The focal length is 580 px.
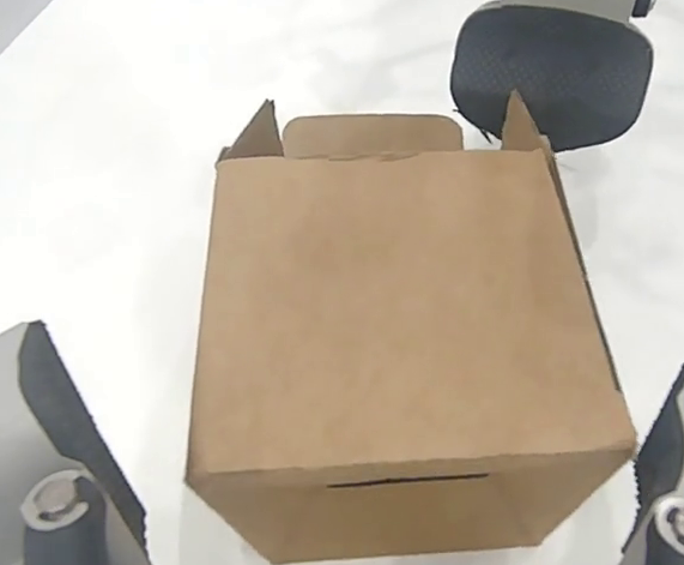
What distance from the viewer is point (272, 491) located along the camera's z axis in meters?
0.10

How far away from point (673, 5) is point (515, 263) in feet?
1.00

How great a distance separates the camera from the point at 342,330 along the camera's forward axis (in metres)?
0.11

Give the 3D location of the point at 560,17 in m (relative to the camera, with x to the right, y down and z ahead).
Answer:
(0.064, -0.078, 0.171)

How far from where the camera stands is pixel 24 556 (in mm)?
76

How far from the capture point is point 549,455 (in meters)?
0.10

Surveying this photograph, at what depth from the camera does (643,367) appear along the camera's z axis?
0.19 m

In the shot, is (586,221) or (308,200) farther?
(586,221)

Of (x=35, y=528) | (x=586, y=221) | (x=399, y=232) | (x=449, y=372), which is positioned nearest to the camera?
(x=35, y=528)

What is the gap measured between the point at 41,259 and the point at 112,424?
0.09m

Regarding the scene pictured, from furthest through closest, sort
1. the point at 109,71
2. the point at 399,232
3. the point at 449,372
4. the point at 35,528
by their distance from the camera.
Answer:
the point at 109,71 > the point at 399,232 > the point at 449,372 > the point at 35,528

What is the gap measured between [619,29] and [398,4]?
0.20m

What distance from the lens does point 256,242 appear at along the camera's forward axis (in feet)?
0.41

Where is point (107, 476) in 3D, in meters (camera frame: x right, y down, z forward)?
(-0.040, 0.033, 0.096)

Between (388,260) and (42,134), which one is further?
(42,134)

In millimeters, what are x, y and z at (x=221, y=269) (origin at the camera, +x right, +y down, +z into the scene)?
(-25, -3, 123)

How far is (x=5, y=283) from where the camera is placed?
0.762 feet

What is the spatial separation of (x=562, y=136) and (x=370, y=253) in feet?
0.31

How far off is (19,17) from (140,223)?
172.2 centimetres

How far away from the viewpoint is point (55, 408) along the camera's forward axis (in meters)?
0.10

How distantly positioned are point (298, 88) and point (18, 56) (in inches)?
6.13

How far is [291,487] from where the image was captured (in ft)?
0.32

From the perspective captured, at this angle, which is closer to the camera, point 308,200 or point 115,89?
point 308,200
